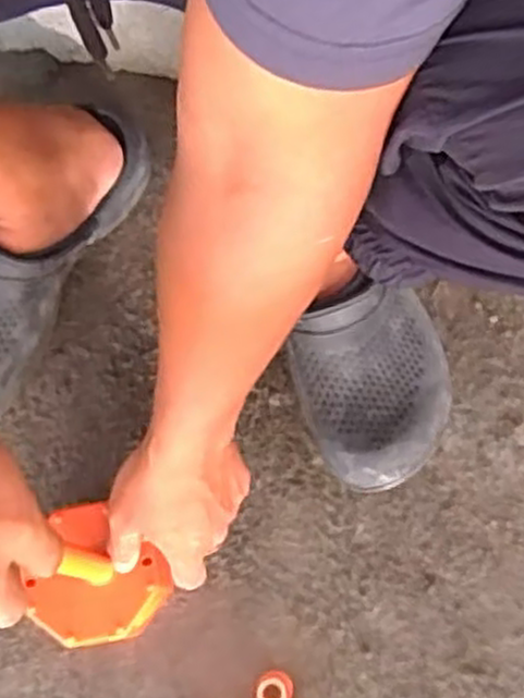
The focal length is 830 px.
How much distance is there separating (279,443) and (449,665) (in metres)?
0.21

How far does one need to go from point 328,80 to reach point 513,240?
8.7 centimetres

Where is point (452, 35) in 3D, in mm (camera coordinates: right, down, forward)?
(62, -102, 266)

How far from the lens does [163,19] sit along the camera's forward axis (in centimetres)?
67.9

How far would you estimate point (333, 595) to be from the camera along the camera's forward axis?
0.64m

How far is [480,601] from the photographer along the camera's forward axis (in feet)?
2.07

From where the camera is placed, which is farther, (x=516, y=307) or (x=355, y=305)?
(x=516, y=307)

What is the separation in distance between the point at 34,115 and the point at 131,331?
0.626 ft

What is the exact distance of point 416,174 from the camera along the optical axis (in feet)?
1.09

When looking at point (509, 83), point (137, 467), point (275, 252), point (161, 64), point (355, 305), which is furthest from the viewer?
point (161, 64)

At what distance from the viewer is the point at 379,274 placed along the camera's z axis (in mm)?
502

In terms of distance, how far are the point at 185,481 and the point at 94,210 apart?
258 millimetres

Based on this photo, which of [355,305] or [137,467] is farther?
[355,305]

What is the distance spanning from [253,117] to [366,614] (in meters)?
0.44

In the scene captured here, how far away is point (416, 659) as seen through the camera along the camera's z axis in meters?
0.62

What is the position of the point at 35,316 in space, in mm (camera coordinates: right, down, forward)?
(-177, -26, 677)

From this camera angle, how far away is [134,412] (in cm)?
69.8

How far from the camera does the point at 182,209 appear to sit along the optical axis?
37.7cm

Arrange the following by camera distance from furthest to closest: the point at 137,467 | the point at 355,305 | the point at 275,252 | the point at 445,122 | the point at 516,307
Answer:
the point at 516,307 > the point at 355,305 > the point at 137,467 > the point at 275,252 > the point at 445,122

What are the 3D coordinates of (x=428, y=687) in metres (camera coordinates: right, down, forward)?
(0.126, 0.255, 0.618)

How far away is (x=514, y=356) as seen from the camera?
2.225ft

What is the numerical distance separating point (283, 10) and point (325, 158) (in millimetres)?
64

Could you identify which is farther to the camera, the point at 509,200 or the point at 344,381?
the point at 344,381
